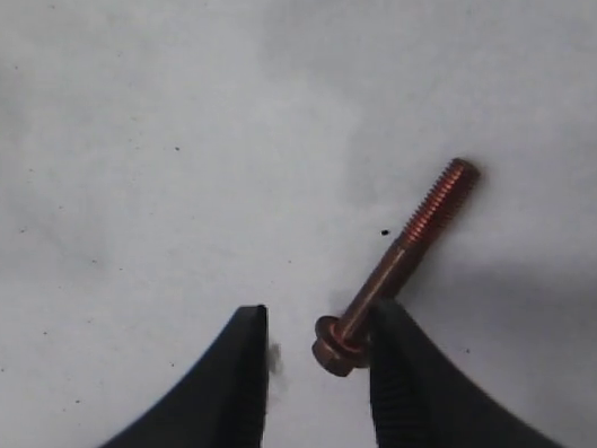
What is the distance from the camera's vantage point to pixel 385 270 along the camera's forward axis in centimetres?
16.4

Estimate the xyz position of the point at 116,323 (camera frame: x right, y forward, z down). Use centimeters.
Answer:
(-6.9, 21.4, 3.7)

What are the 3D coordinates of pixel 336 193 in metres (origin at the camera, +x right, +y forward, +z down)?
(0.012, 0.169, -0.009)

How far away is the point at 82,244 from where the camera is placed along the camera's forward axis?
0.692 feet

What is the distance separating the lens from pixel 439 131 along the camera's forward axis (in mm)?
154

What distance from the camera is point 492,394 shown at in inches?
6.61

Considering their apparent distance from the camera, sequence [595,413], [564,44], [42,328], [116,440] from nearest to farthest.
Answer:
[116,440], [564,44], [595,413], [42,328]

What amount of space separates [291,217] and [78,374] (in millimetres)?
117

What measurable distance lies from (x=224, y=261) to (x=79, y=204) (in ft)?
0.200

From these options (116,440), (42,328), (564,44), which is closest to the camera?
(116,440)

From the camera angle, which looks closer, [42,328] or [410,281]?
[410,281]

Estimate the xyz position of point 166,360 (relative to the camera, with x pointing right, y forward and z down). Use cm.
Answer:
(-4.9, 21.0, 5.0)

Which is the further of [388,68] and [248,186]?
[248,186]

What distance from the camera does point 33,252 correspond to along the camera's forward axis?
0.221 meters

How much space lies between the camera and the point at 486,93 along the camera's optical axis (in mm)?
147

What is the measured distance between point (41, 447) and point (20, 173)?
11.9 centimetres

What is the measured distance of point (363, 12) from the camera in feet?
0.501

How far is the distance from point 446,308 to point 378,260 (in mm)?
25

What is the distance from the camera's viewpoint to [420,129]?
15.5 centimetres

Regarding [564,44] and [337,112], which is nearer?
[564,44]

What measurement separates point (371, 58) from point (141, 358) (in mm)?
140

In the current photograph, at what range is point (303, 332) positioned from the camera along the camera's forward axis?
0.611ft

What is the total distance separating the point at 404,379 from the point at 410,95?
0.302 ft
